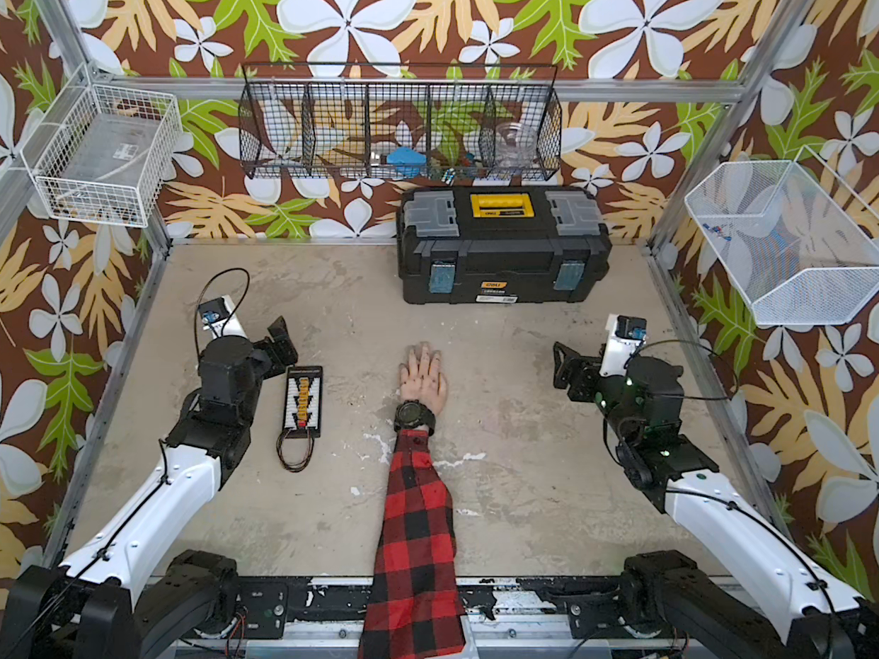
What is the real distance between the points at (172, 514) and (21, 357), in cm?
46.0
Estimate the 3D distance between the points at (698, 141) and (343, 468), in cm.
95.6
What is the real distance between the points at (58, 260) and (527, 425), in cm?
86.9
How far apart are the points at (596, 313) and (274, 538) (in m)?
0.770
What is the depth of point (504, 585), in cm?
78.8
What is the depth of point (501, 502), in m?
0.863
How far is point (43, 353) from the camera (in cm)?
84.1
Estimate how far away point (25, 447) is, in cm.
78.9
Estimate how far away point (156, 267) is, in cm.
124.9
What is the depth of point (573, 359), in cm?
75.7
